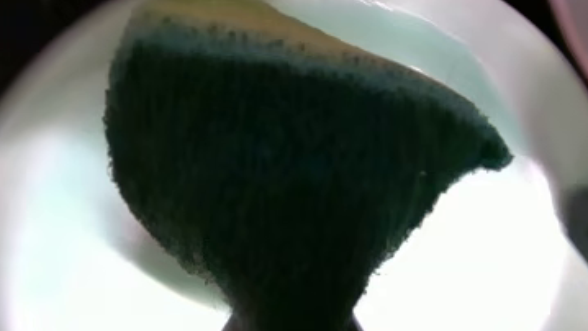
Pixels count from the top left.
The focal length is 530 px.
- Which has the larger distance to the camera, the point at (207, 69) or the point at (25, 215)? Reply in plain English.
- The more distant is the point at (25, 215).
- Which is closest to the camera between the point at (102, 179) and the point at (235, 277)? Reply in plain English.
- It looks like the point at (235, 277) is nearer.
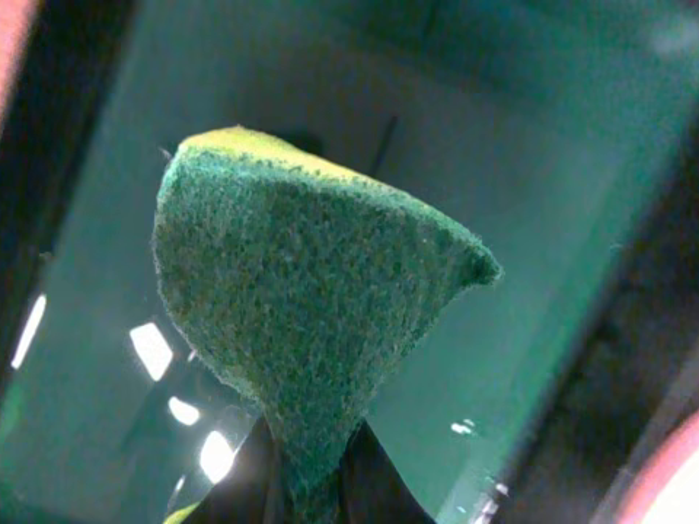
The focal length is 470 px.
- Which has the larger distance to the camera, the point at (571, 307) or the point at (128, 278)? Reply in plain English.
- The more distant is the point at (571, 307).
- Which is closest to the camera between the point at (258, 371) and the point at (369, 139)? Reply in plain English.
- It looks like the point at (258, 371) is nearer.
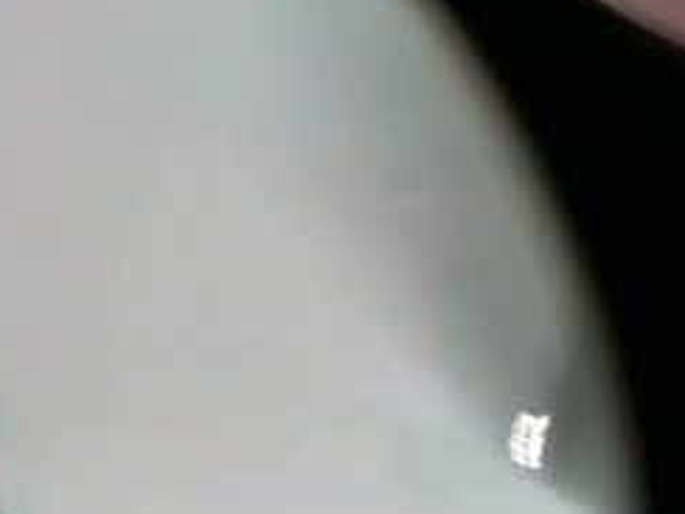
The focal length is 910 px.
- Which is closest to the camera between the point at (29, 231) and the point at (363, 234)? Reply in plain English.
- It looks like the point at (363, 234) is nearer.
